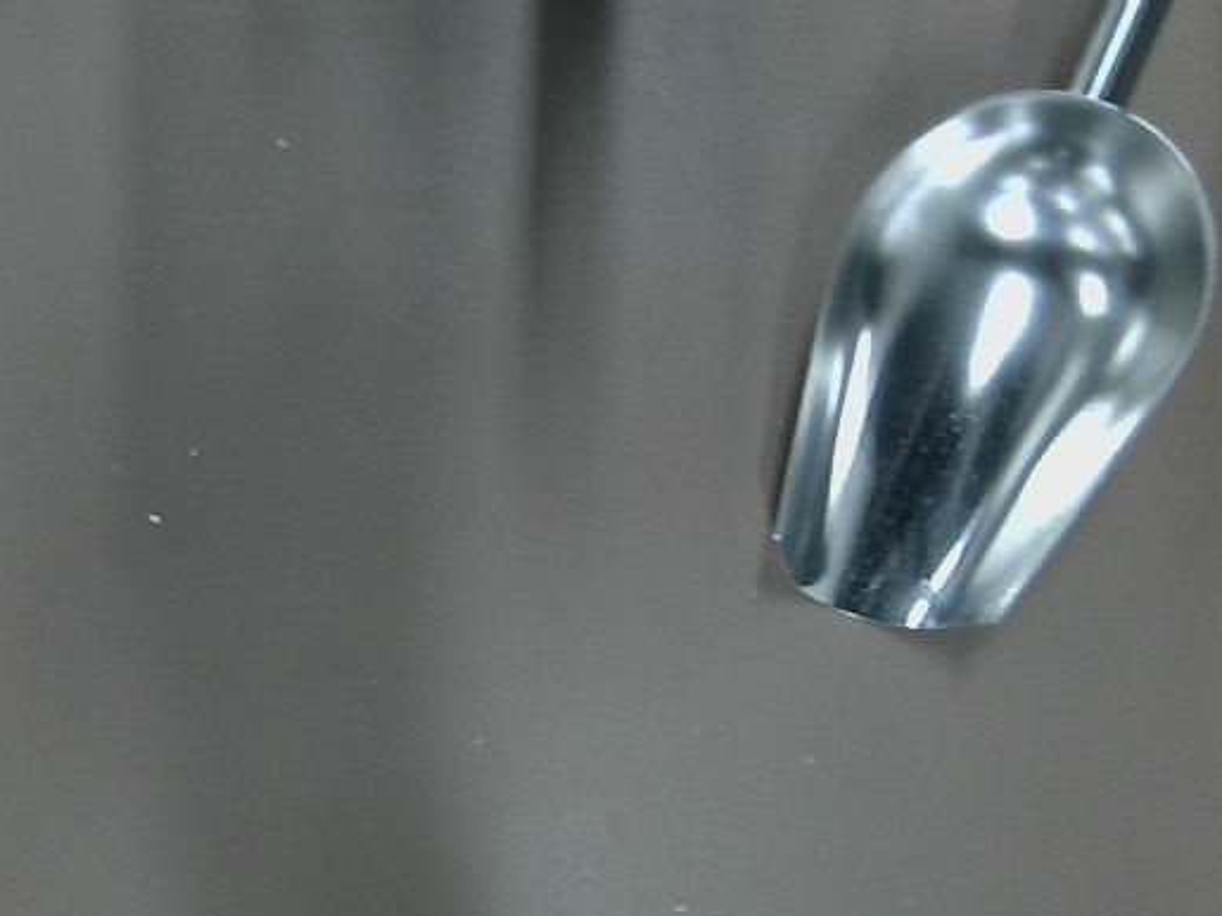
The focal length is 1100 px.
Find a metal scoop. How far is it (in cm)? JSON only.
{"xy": [1021, 290], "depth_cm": 29.6}
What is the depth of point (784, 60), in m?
0.320
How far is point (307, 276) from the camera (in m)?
0.326
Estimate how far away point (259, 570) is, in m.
0.330
